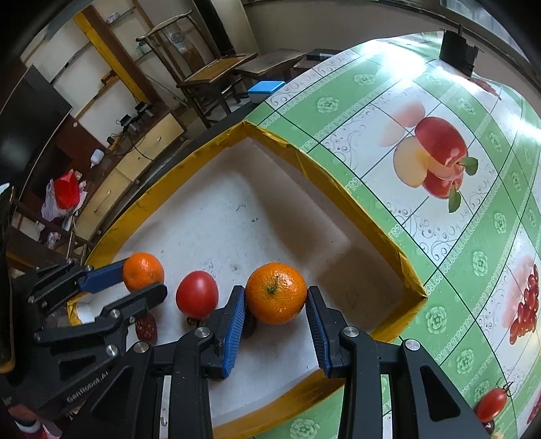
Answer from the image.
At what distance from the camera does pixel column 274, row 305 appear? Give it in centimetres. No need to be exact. Roughly 11 centimetres.
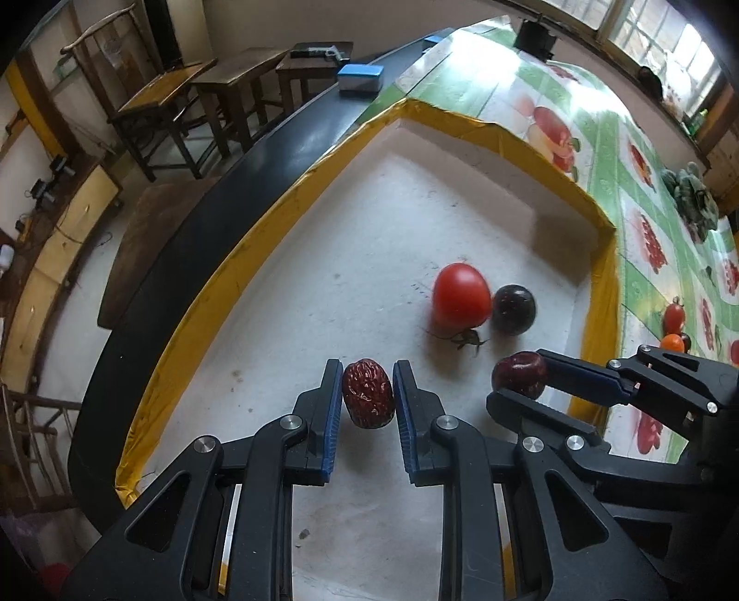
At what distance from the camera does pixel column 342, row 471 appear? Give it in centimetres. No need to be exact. Roughly 12 centimetres.
